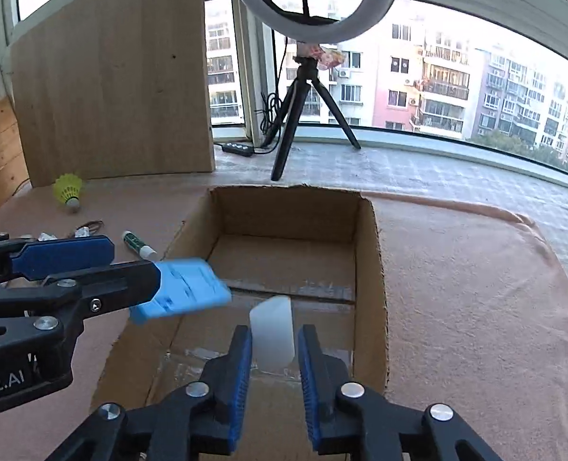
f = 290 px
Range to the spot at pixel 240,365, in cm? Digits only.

8.4

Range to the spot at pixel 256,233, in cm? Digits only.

32.9

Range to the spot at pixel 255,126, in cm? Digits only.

52.5

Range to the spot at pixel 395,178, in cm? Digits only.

44.4

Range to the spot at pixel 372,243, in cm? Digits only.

23.8

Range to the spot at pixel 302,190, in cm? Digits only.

29.3

